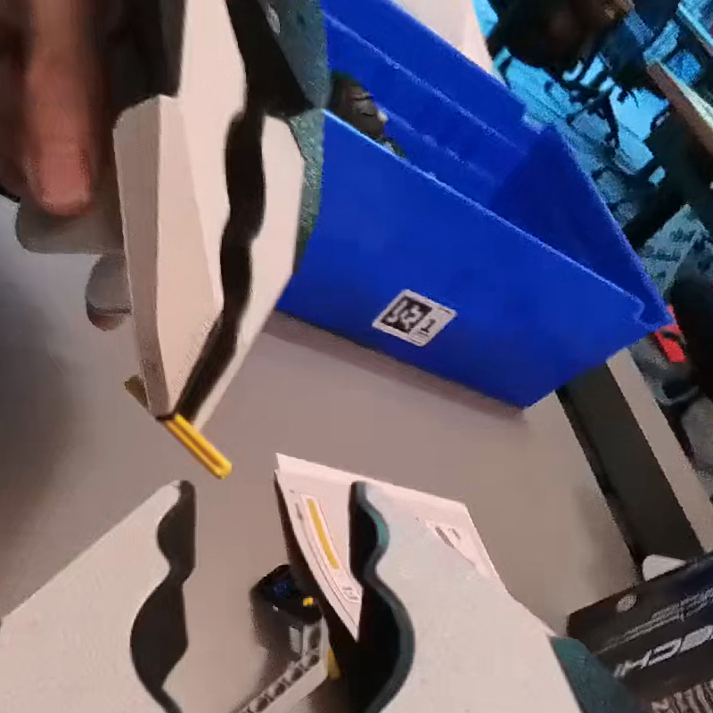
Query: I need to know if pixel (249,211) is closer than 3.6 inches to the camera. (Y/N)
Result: N.
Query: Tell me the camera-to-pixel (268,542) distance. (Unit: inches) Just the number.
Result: 11.3
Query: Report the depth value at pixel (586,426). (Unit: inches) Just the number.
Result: 22.6
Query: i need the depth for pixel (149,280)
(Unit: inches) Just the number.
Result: 6.3
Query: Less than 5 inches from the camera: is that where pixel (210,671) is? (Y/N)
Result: N.
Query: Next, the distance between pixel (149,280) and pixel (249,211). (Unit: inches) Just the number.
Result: 1.9
